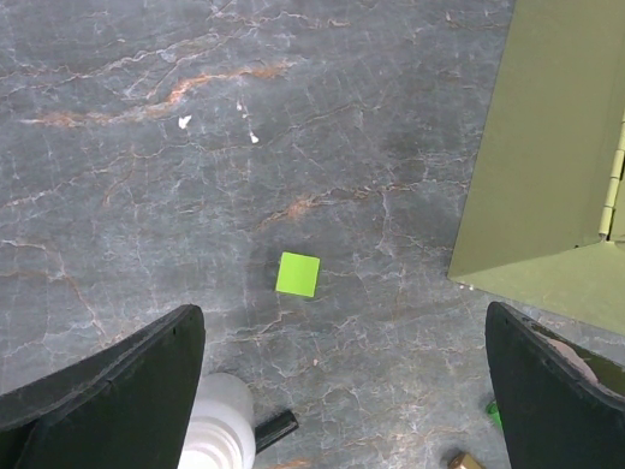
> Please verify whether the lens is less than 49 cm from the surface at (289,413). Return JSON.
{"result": true}
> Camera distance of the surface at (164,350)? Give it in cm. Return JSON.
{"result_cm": 11.8}
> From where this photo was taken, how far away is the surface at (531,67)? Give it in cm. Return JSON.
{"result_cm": 32.6}
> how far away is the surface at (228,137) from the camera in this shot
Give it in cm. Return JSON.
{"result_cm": 36.2}
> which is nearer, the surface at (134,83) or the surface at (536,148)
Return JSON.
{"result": "surface at (536,148)"}
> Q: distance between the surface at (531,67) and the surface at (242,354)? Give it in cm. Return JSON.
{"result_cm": 26.2}
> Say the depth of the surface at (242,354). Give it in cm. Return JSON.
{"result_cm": 33.9}
